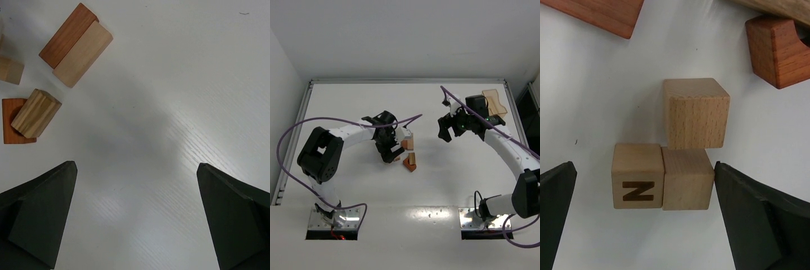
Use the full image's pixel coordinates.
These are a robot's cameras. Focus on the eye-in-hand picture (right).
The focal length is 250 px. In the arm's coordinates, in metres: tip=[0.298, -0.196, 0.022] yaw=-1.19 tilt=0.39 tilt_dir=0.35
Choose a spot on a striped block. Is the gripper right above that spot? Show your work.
Striped block: pixel (789, 4)
Going straight down, the gripper lands at: (643, 169)
Gap right in the image: about 0.061 m
Gap up in the image: about 0.088 m
Image right, in the arm's axes = (cos(yaw), sin(yaw)) = (cos(-1.19), sin(-1.19)) = (0.372, -0.928)
Image up, in the arm's axes = (-sin(yaw), cos(yaw)) = (0.928, 0.372)
Move = gap right * image right + gap up * image up = 0.061 * (0.372, -0.928) + 0.088 * (0.928, 0.372) = (0.104, -0.024) m
Goal = tip + move = (0.298, -0.196) + (0.104, -0.024) = (0.402, -0.220) m
Distance to move = sqrt(0.104^2 + (-0.024)^2) = 0.107 m
Lined up (within 0.02 m)? 0.107 >= 0.02, so no
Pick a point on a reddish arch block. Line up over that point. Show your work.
Reddish arch block: pixel (792, 48)
Going straight down, the gripper lands at: (643, 169)
Gap right in the image: about 0.067 m
Gap up in the image: about 0.070 m
Image right, in the arm's axes = (cos(yaw), sin(yaw)) = (cos(-1.19), sin(-1.19)) = (0.372, -0.928)
Image up, in the arm's axes = (-sin(yaw), cos(yaw)) = (0.928, 0.372)
Move = gap right * image right + gap up * image up = 0.067 * (0.372, -0.928) + 0.070 * (0.928, 0.372) = (0.090, -0.036) m
Goal = tip + move = (0.298, -0.196) + (0.090, -0.036) = (0.388, -0.232) m
Distance to move = sqrt(0.090^2 + (-0.036)^2) = 0.097 m
Lined up before moving (within 0.02 m)? 0.097 >= 0.02, so no
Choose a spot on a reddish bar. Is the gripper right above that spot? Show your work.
Reddish bar: pixel (590, 4)
Going straight down, the gripper lands at: (643, 169)
Gap right in the image: about -0.022 m
Gap up in the image: about 0.088 m
Image right, in the arm's axes = (cos(yaw), sin(yaw)) = (cos(-1.19), sin(-1.19)) = (0.372, -0.928)
Image up, in the arm's axes = (-sin(yaw), cos(yaw)) = (0.928, 0.372)
Move = gap right * image right + gap up * image up = -0.022 * (0.372, -0.928) + 0.088 * (0.928, 0.372) = (0.073, 0.053) m
Goal = tip + move = (0.298, -0.196) + (0.073, 0.053) = (0.371, -0.143) m
Distance to move = sqrt(0.073^2 + 0.053^2) = 0.090 m
Lined up (within 0.02 m)? 0.090 >= 0.02, so no
